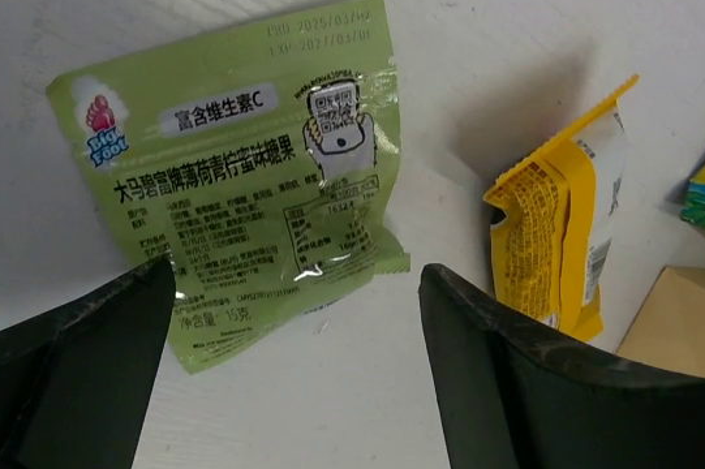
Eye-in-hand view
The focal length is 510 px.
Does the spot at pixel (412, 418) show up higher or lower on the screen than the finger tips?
The spot at pixel (412, 418) is lower in the camera image.
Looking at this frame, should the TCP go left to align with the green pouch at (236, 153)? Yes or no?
Yes
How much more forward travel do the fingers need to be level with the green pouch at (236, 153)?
Around 2.1 cm to go.
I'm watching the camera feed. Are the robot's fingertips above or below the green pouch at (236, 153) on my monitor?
The robot's fingertips appear below the green pouch at (236, 153) in the picture.
